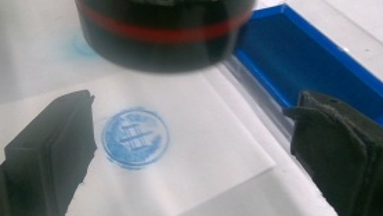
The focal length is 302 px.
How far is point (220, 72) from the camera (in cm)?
22.2
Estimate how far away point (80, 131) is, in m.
0.09
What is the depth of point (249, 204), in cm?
15.8
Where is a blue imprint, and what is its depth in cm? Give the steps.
Location: (134, 137)
Opposite edges: (103, 138), (168, 138)
Size in pixels = 168 - 103 = 65 px
Real size: about 3.8 cm
Distance = focal length * real size / size in pixels = 302 * 3.8 / 65 = 17.7 cm
